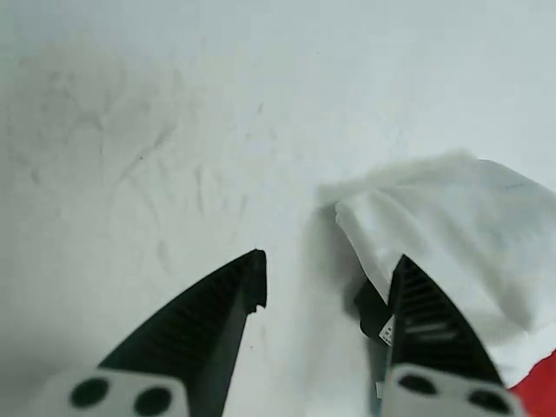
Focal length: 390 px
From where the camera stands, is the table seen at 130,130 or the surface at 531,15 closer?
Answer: table seen at 130,130
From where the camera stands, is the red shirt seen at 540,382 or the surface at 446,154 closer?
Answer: red shirt seen at 540,382
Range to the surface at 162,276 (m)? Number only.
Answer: 0.291
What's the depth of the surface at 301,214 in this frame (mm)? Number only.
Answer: 307
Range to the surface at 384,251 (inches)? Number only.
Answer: 10.1
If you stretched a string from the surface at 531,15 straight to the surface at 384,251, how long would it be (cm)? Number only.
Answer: 26.4
